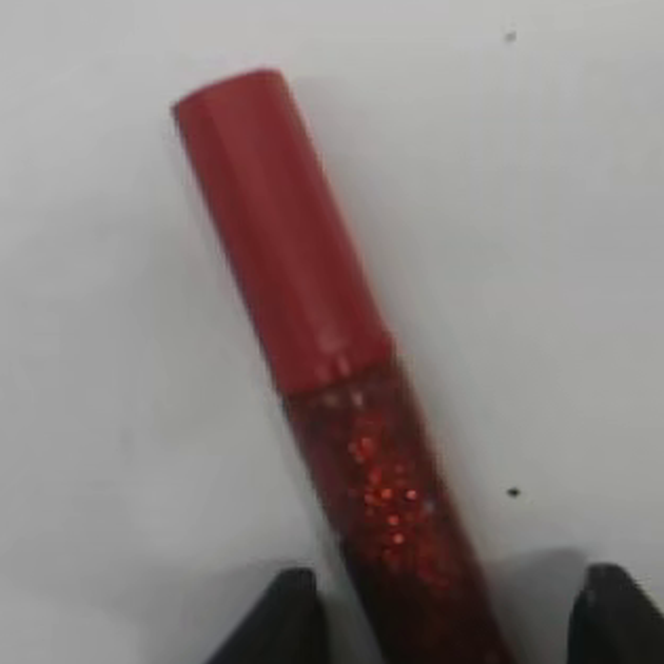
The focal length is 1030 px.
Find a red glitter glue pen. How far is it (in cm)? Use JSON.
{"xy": [355, 443], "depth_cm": 10.8}
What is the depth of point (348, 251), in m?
0.110
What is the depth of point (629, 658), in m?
0.094
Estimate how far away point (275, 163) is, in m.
0.105
